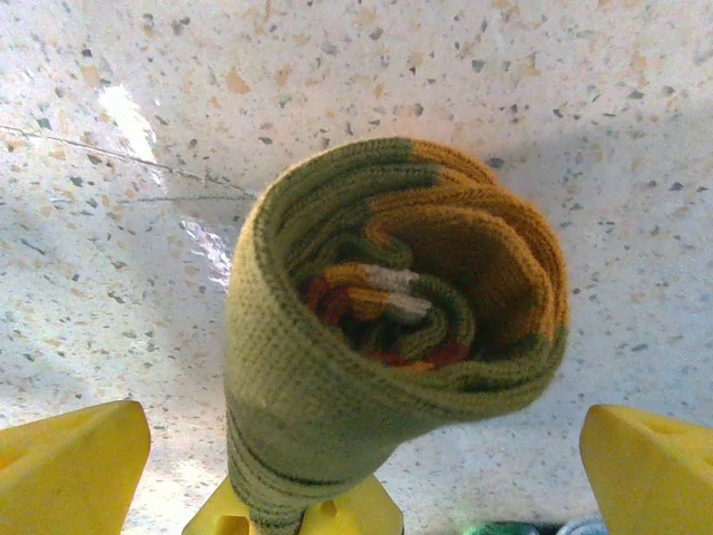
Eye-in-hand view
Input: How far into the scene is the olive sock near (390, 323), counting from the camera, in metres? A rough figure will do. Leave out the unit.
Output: 0.09
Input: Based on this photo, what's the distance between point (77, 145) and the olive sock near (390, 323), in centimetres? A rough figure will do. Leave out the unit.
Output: 8
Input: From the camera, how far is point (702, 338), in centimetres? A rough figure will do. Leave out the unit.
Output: 15
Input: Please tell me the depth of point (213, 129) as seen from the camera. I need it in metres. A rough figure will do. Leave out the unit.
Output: 0.10
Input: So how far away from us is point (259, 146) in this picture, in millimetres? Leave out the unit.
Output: 100
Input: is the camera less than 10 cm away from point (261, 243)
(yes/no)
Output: Yes
